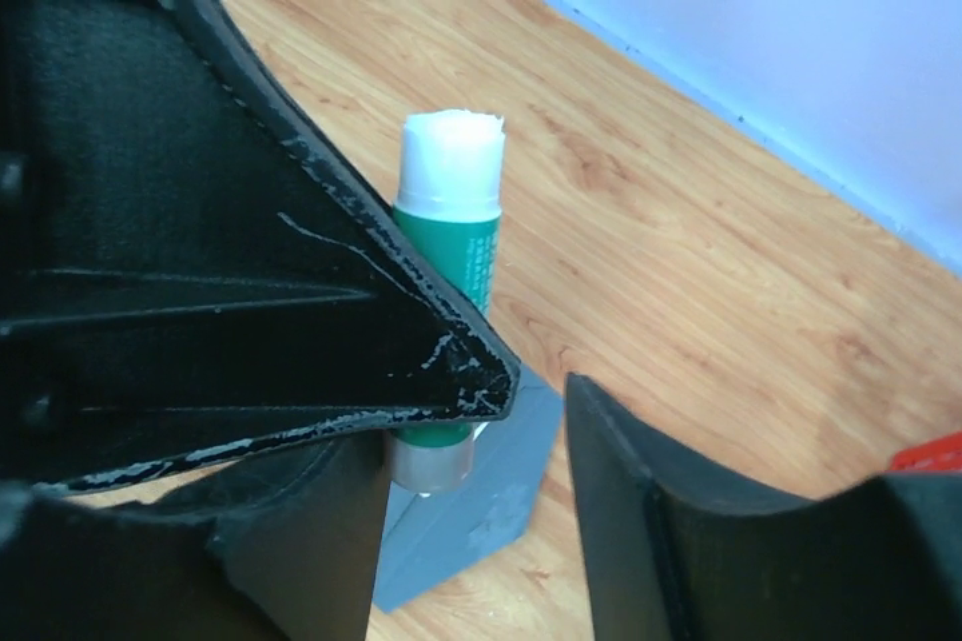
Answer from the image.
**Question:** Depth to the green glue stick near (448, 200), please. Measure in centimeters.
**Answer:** It's 9.5 cm away.

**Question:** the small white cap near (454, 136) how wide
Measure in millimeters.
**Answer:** roughly 17 mm

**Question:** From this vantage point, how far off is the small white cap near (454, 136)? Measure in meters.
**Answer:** Its depth is about 0.092 m.

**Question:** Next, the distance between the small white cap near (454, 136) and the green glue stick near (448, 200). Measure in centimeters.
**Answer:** They're about 1.0 cm apart.

